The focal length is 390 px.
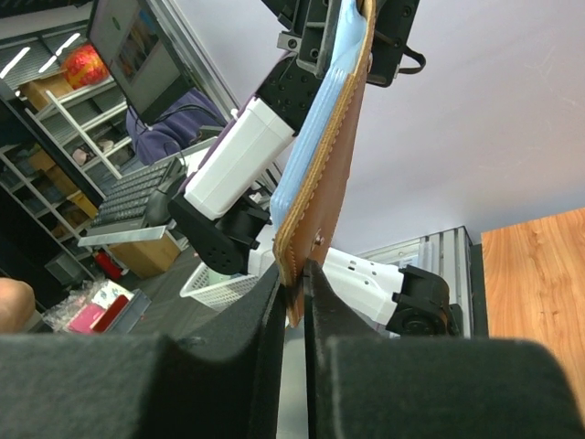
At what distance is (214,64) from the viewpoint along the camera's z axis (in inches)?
28.57

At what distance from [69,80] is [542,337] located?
459.1 cm

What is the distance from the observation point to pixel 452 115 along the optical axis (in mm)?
646

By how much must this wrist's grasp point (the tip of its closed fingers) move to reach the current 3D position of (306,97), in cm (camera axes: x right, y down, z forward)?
(1.1, -12.6, 19.7)

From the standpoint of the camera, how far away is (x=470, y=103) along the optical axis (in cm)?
62.7

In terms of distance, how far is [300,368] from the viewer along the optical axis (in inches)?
27.21

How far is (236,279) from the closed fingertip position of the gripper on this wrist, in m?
0.766

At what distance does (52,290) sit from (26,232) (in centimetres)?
69.3

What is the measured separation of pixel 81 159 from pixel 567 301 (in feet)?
14.593

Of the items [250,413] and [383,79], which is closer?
[250,413]

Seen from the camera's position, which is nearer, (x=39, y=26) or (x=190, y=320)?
(x=190, y=320)

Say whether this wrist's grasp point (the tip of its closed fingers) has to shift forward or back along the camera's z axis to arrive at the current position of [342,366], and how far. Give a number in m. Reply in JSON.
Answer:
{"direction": "back", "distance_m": 0.116}

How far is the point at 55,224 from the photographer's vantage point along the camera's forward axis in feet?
14.299

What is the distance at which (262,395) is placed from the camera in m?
0.080

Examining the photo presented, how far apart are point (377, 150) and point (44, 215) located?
14.871ft

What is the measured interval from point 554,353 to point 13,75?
4974 mm

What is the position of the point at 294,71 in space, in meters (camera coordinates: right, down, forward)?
(0.002, -0.127, 0.336)

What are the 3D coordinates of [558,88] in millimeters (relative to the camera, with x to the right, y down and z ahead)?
(405, -200, 571)

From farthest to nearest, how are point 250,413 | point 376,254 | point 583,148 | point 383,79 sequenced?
point 376,254, point 583,148, point 383,79, point 250,413

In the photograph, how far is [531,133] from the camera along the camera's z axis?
619mm

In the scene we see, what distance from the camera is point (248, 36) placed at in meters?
0.674

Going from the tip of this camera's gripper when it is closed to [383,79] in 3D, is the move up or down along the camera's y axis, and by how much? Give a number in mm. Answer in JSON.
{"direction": "up", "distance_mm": 107}

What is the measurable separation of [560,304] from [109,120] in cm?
452.3

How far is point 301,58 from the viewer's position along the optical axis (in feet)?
0.786

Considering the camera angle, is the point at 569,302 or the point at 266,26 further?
the point at 266,26

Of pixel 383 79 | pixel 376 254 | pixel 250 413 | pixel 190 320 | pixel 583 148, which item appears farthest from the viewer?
pixel 190 320

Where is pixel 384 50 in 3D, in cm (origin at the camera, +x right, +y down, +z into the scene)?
(5.6, -10.3, 23.5)
